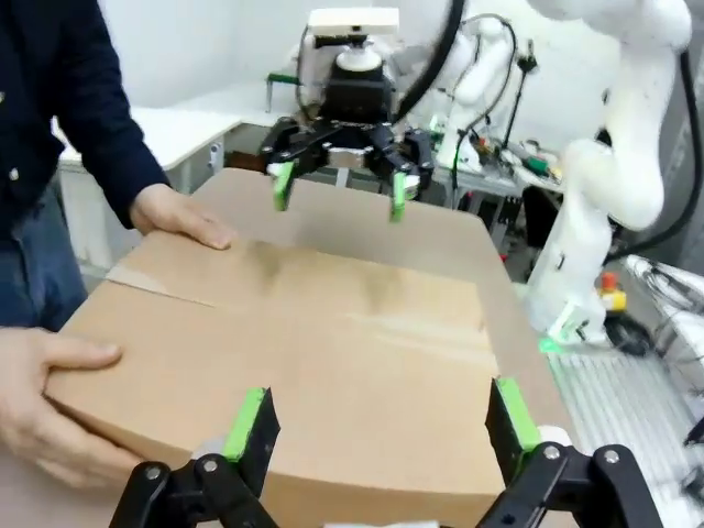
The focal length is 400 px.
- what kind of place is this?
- a robotics lab or workshop
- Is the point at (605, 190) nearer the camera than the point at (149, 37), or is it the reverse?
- the point at (605, 190)
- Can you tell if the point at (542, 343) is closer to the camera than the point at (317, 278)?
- no
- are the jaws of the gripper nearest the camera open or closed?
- they're open, with a wide gap between them.
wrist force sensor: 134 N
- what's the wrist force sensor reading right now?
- the wrist force sensor reads 134 N.
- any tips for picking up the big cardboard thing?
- support it from both sides and don't squeeze too hard
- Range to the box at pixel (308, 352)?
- 0.290 meters
